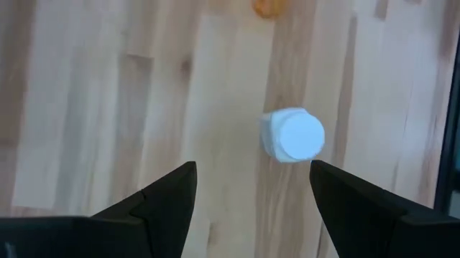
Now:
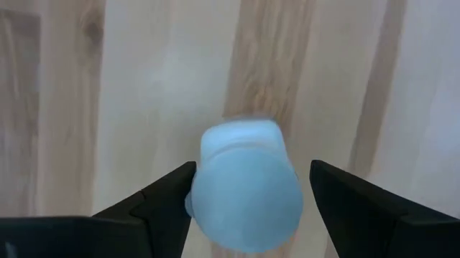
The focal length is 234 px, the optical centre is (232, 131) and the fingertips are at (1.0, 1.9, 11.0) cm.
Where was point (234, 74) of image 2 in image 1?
[268, 90]
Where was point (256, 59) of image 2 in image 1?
[280, 83]
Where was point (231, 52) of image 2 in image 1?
[266, 79]
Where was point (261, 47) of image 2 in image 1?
[282, 77]
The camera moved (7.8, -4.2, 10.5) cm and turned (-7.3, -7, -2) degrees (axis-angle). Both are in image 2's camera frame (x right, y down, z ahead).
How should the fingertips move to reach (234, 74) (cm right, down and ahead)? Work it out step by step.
Same point in image 1: (268, 90)
Lens distortion: small
With the camera's turn undone = (268, 90) rotated by (7.3, 7, 2) degrees = (302, 59)
Parallax in x = 302 − 234 = 68 px
Pixels from centre = 302 − 232 = 70 px
Depth = (focal length × move right − pixels from centre × move ahead) ÷ parallax = (234 × 7.8 − 70 × 10.5) ÷ 68 = (1825.2 − 735) ÷ 68 = 1090.2 ÷ 68 = 16.0 cm
Right of the camera = (x − centre x) × depth ÷ focal length = (234 − 232) × 16.0 ÷ 234 = 0.1 cm
Down from the camera = (y − centre y) × depth ÷ focal length = (74 − 131) × 16.0 ÷ 234 = -3.9 cm
Offset = (right, down, depth) − fingertips = (0.1, -3.9, 16.0) − (1.0, 1.9, 11.0) = (-0.9, -5.8, 5.0) cm
Between the fingers? no
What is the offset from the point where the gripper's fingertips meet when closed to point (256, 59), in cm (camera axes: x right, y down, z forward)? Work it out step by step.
Same point in image 1: (280, 83)
Lens distortion: small
With the camera's turn undone = (280, 83) rotated by (7.3, 7, 2) degrees = (315, 51)
Parallax in x = 315 − 256 = 59 px
Pixels from centre = 315 − 232 = 83 px
Depth = (focal length × move right − pixels from centre × move ahead) ÷ parallax = (234 × 7.8 − 83 × 10.5) ÷ 59 = (1825.2 − 871.5) ÷ 59 = 953.7 ÷ 59 = 16.2 cm
Right of the camera = (x − centre x) × depth ÷ focal length = (256 − 232) × 16.2 ÷ 234 = 1.7 cm
Down from the camera = (y − centre y) × depth ÷ focal length = (59 − 131) × 16.2 ÷ 234 = -5.0 cm
Offset = (right, down, depth) − fingertips = (1.7, -5.0, 16.2) − (1.0, 1.9, 11.0) = (0.7, -6.9, 5.2) cm
Between the fingers? no
